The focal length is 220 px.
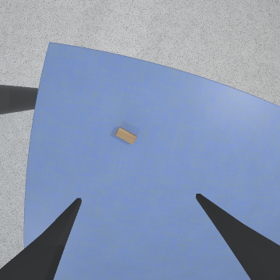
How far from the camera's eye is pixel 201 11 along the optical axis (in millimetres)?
1222

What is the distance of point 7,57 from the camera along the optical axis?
45.97 inches

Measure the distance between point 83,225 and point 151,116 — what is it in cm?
30.3

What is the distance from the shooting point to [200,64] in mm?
1289

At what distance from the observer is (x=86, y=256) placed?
1.650 feet

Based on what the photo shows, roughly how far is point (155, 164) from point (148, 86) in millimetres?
166

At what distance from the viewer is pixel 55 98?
0.424m

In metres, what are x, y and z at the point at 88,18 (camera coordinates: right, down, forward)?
(-0.313, -0.757, 1.175)

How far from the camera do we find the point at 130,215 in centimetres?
48.8

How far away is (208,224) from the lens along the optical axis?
51.3 cm

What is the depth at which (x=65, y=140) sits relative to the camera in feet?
1.452

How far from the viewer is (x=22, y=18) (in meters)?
1.126

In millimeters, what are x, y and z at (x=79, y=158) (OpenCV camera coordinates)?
(-129, 39, 452)

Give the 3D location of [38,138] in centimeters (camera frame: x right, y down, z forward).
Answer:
(-22.0, -0.3, 43.7)

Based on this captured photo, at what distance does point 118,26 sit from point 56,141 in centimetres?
103.7
